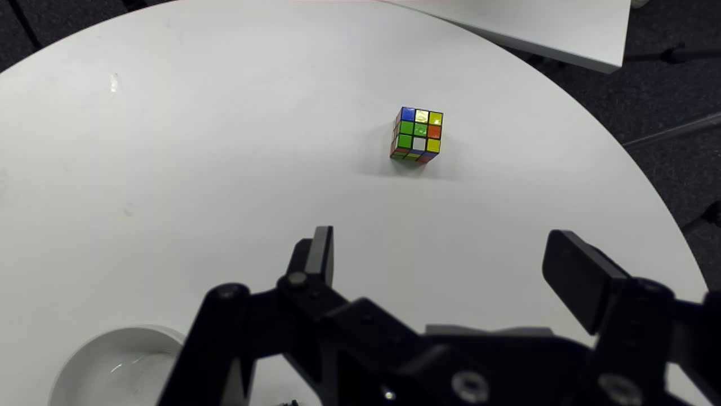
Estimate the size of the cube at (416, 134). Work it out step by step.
Physical size ≈ 6.6 cm
Edges: (413, 160), (421, 108)
Apparent size = sqrt((421 - 413)^2 + (160 - 108)^2) = 53 px
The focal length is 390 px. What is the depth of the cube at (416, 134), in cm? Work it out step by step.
Depth = focal length * physical size / apparent size = 390 * 6.6 / 53 = 48.6 cm
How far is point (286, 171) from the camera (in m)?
0.51
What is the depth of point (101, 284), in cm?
47.0
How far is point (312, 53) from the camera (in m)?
0.53
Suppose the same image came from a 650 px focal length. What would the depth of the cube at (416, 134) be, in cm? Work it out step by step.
Depth = focal length * physical size / apparent size = 650 * 6.6 / 53 = 80.9 cm
